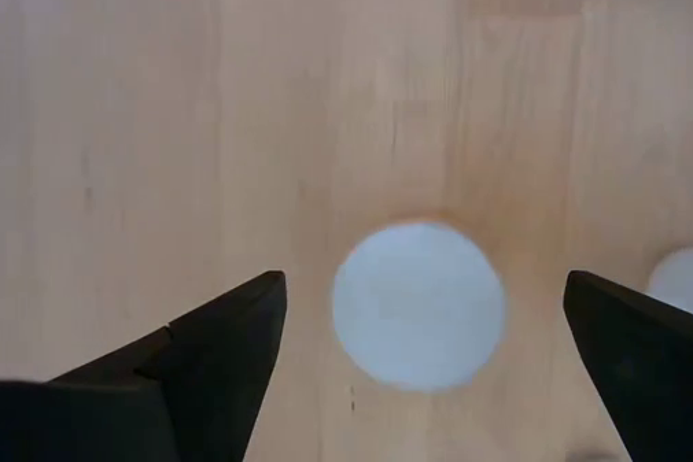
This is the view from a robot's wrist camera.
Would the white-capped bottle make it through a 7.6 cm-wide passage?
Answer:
yes
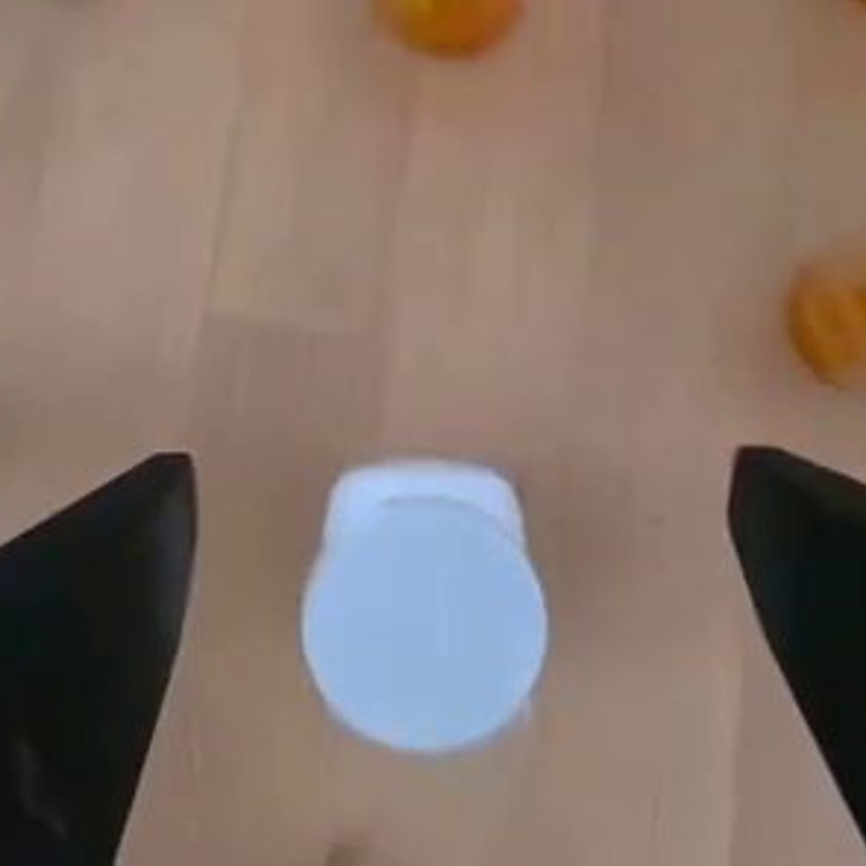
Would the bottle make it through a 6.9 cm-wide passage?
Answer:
yes
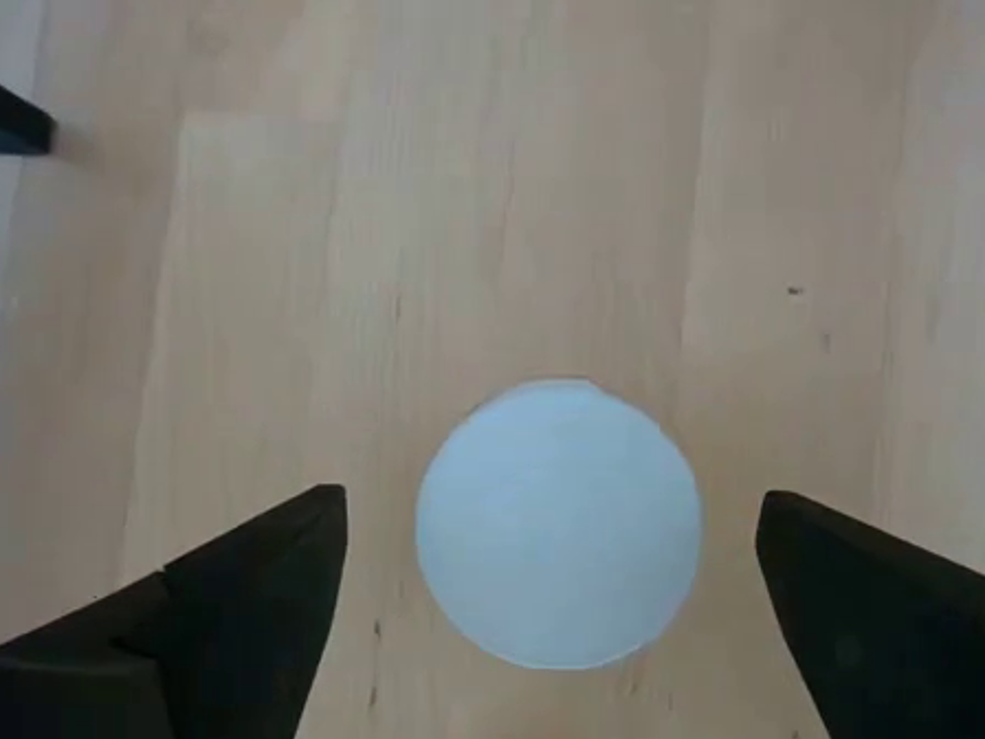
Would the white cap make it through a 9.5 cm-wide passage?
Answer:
yes
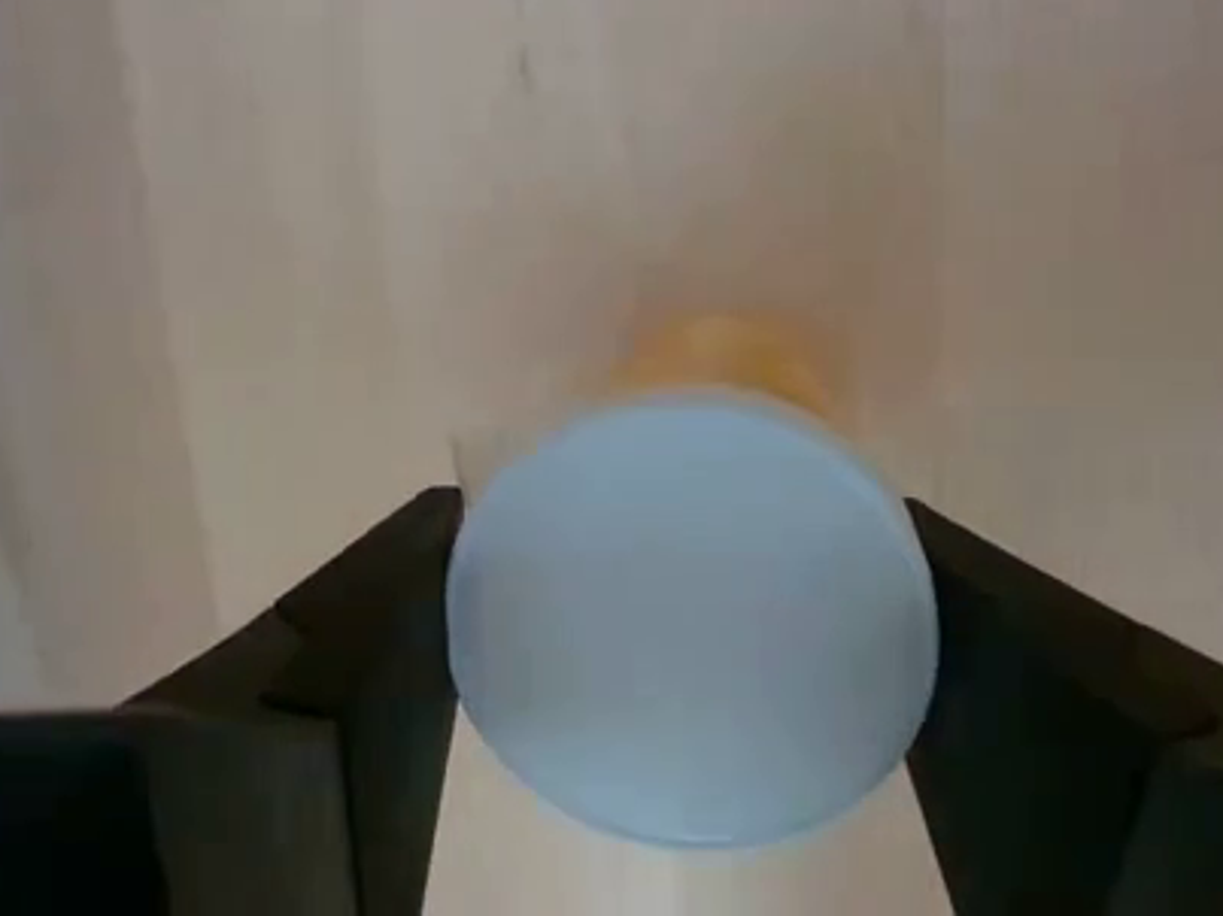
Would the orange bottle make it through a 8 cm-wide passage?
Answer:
yes
